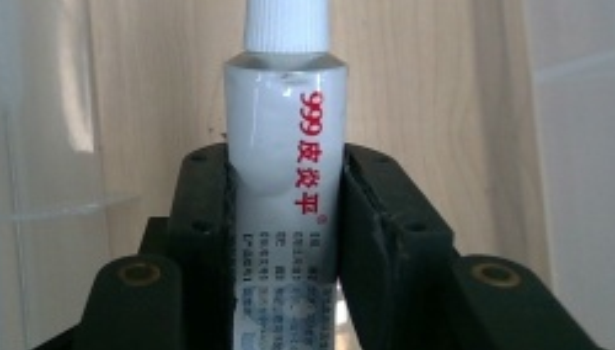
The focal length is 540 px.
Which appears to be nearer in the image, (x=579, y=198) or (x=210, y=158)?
(x=210, y=158)

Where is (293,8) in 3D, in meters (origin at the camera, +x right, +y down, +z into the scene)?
(-0.002, -0.028, 0.089)

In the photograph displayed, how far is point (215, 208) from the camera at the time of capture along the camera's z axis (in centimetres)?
8.0

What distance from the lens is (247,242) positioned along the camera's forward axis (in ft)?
0.305

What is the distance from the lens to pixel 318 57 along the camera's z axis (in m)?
0.093

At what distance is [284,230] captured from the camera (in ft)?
0.304

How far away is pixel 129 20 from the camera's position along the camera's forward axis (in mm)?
213

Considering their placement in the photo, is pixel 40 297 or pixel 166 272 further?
pixel 40 297

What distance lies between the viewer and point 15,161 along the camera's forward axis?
8.08 inches

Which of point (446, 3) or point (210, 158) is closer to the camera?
point (210, 158)

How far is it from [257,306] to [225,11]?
0.157m

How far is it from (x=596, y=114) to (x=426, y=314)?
0.210 metres

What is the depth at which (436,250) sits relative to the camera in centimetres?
7.7

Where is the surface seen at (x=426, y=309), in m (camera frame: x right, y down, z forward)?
(0.016, 0.019, 0.079)

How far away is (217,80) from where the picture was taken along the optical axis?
21.9 cm

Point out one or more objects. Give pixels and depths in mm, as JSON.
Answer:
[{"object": "small white tube", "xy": [284, 218], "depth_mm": 92}]

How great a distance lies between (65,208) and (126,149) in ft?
0.115

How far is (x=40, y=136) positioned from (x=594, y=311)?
0.247 m
